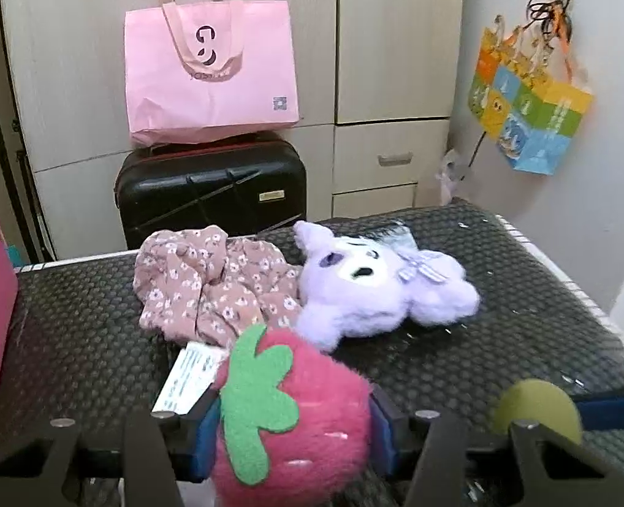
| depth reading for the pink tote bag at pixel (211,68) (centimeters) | 77 |
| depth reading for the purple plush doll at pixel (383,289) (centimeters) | 23 |
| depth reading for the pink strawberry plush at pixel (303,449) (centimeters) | 12 |
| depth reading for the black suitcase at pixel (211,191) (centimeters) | 79 |
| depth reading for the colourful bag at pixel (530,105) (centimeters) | 73 |
